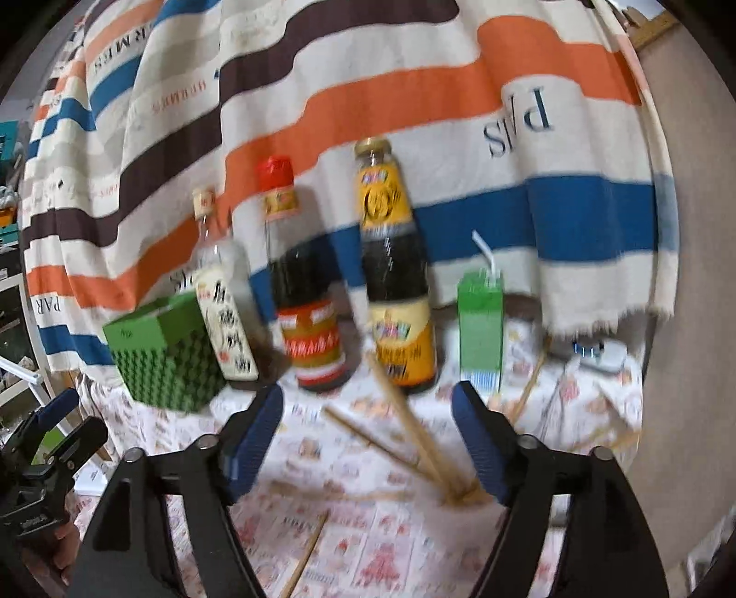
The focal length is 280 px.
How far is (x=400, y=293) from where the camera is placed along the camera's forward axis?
241 mm

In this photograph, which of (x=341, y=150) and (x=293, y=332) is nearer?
(x=341, y=150)

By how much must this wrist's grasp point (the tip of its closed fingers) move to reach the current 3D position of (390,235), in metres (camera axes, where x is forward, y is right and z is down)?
(0.100, 0.017, -0.099)

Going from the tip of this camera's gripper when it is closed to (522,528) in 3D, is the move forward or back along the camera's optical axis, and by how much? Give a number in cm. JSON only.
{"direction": "back", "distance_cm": 8.9}

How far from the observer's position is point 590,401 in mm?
214

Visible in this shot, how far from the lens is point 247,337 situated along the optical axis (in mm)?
306

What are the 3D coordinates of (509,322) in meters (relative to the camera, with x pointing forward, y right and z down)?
(0.340, 0.186, 0.016)

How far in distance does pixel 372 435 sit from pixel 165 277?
40.4 cm

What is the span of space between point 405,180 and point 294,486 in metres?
0.404

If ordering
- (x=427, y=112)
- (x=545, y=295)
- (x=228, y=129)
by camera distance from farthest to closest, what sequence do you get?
(x=228, y=129) > (x=427, y=112) > (x=545, y=295)

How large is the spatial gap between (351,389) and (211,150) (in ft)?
1.230

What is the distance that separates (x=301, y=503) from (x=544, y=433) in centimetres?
31.2

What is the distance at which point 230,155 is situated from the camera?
0.853 feet

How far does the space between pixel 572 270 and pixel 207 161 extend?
1.454 feet

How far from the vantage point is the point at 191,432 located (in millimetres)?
336

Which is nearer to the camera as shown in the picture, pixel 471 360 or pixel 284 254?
pixel 471 360

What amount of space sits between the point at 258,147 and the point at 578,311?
350mm

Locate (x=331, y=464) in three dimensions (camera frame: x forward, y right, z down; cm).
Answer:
(30.2, -4.4, 18.6)

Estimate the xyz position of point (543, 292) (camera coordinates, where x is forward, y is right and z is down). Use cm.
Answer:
(19.2, 13.7, -1.4)

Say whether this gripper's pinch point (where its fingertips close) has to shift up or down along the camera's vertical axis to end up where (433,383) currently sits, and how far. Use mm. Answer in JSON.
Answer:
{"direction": "down", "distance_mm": 38}

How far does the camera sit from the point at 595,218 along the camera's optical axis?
0.465 ft

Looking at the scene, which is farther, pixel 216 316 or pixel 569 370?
pixel 216 316

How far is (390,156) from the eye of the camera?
22.3 cm

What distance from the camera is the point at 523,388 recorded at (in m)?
0.244

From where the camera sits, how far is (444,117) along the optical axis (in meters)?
0.220

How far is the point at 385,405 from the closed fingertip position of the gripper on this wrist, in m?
0.152

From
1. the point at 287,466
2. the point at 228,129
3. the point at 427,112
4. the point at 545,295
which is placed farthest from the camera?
the point at 287,466
